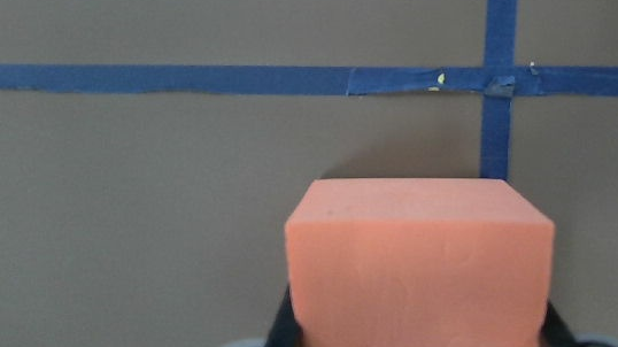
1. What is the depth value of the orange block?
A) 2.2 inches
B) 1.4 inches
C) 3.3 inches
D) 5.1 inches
D) 5.1 inches
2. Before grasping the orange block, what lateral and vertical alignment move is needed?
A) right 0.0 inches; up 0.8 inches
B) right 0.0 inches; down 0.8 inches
A) right 0.0 inches; up 0.8 inches
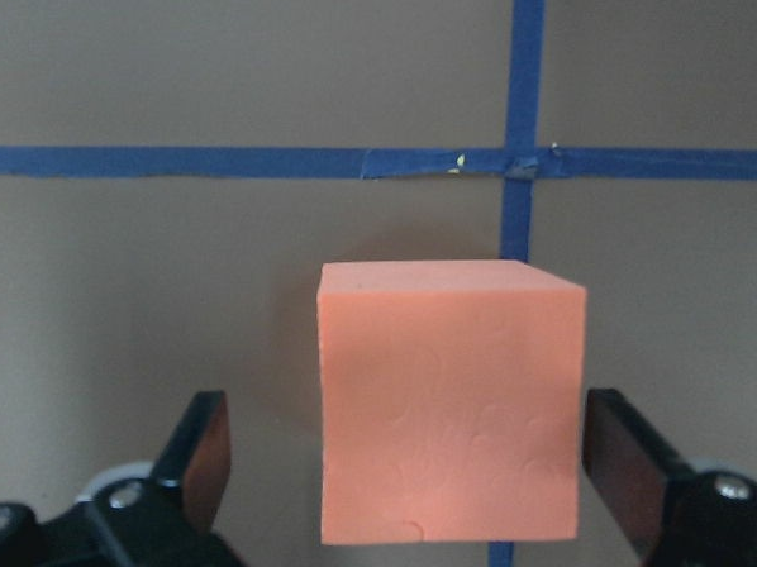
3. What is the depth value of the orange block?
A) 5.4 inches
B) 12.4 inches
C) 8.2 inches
A) 5.4 inches
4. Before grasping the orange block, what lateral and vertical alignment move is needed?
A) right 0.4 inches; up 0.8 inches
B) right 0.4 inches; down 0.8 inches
A) right 0.4 inches; up 0.8 inches
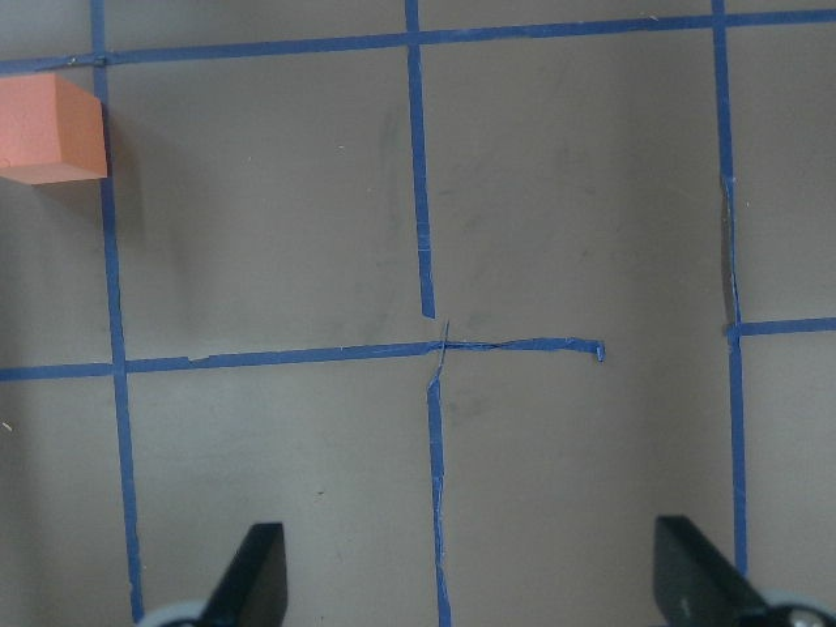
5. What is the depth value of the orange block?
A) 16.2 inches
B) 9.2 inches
A) 16.2 inches
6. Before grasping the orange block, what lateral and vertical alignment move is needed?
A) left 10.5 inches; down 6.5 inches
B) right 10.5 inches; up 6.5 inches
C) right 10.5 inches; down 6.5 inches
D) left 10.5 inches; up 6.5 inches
D) left 10.5 inches; up 6.5 inches
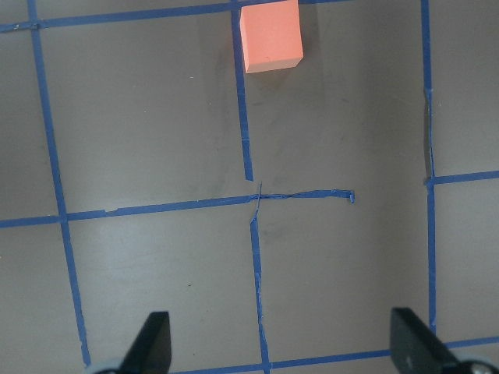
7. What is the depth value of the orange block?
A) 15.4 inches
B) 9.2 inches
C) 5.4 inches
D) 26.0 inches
A) 15.4 inches
